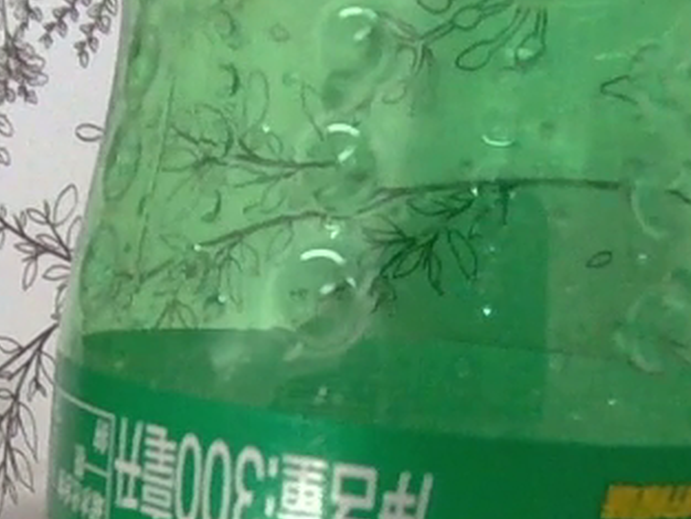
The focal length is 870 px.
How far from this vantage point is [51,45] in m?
0.135

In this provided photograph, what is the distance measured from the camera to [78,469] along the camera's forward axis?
62 mm

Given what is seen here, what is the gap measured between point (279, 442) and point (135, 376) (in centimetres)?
1.2

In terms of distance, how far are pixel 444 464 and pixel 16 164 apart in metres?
0.105

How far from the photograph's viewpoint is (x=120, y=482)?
58 millimetres

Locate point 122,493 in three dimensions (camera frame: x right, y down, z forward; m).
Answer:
(-0.015, 0.016, 0.058)

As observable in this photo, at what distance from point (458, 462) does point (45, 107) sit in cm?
10.4

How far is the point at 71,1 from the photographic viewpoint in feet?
0.439

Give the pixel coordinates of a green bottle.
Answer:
[460, 261]

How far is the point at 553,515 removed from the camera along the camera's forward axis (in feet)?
0.171

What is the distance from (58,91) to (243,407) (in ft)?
0.309

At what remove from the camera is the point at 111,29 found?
130 millimetres

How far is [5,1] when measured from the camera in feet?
0.457

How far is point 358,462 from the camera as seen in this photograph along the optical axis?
0.053 m

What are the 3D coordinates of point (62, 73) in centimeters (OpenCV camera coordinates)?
(-4.2, -2.7, 13.4)
